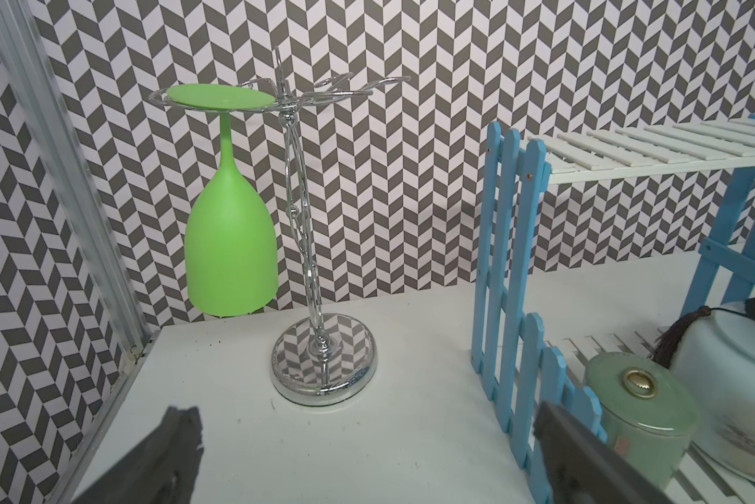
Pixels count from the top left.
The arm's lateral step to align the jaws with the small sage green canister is 9.8 in to the right.
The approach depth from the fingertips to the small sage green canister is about 5.2 in.
